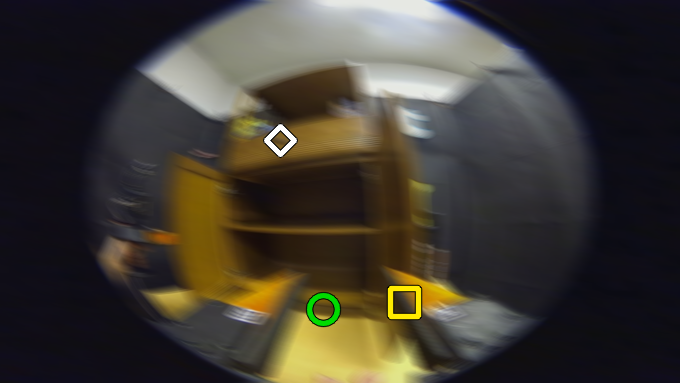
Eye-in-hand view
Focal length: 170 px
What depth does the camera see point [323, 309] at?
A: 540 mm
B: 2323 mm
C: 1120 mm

A

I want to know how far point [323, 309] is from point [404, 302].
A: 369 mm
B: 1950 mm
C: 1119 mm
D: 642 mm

D

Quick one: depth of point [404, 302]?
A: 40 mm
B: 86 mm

B

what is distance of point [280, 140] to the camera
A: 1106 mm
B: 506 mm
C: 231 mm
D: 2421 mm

B

